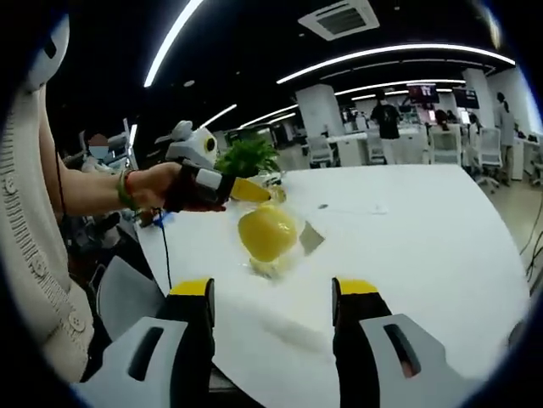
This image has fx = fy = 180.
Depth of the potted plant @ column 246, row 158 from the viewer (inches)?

Somewhere near 34.5 inches.

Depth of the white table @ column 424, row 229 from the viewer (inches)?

Somewhere near 13.4 inches.

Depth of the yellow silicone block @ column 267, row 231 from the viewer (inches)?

Somewhere near 9.0 inches.

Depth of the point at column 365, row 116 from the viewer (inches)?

Somewhere near 182.5 inches.

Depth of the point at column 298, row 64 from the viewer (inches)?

Somewhere near 129.1 inches.

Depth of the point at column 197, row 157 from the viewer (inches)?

Somewhere near 10.0 inches.

